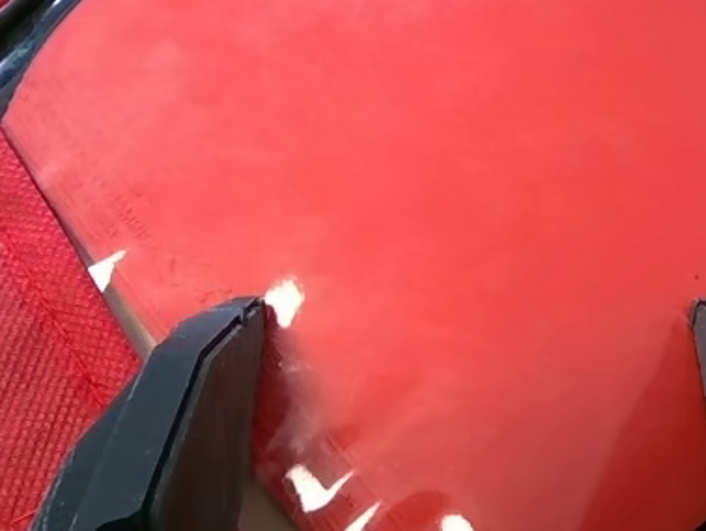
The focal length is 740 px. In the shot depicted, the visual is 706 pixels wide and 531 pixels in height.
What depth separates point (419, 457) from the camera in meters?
0.120

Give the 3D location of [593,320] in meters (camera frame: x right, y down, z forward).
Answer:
(0.042, 0.010, 0.124)

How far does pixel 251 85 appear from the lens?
14.7 cm

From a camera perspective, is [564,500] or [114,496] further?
[564,500]

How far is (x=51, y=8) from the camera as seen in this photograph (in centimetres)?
15.8

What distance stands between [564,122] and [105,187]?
8.8 centimetres

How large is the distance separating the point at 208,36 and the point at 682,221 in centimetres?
9.9

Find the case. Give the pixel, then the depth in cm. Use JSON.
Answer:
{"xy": [488, 172], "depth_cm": 13.8}

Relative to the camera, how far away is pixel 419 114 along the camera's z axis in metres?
0.143

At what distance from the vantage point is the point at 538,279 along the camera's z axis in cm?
12.9

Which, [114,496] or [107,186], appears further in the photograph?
[107,186]

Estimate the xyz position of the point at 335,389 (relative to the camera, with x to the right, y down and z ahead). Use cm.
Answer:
(-0.3, 2.1, 12.4)

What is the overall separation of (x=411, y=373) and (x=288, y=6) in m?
0.080

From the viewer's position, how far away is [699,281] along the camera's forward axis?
0.124 m

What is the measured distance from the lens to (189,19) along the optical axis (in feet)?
0.503

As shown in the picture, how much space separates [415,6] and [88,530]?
118 mm

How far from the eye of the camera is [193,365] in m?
0.098
